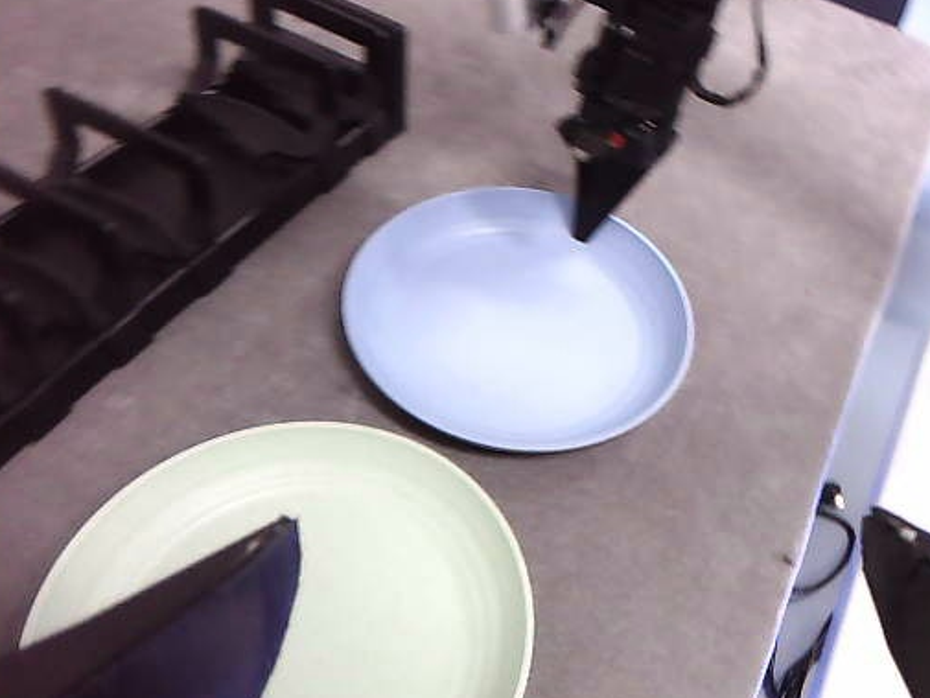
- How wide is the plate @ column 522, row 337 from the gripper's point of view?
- Somewhere near 20.3 centimetres.
